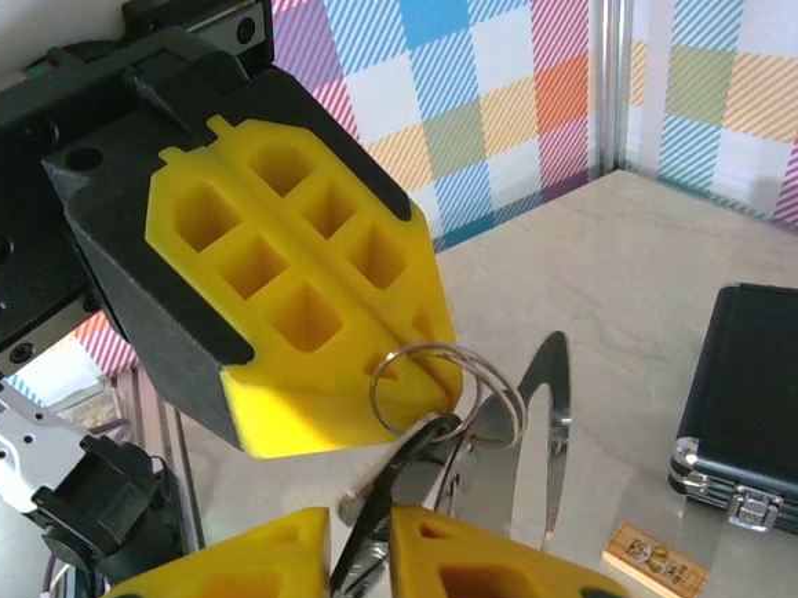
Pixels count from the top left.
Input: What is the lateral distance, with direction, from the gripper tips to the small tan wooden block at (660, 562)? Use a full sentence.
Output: The left-right offset of the small tan wooden block at (660, 562) with respect to the end effector is 211 mm right.
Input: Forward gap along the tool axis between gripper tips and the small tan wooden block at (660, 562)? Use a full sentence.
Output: Ignoring sideways offset, the small tan wooden block at (660, 562) is ahead of the fingertips along the gripper's axis by 194 mm.
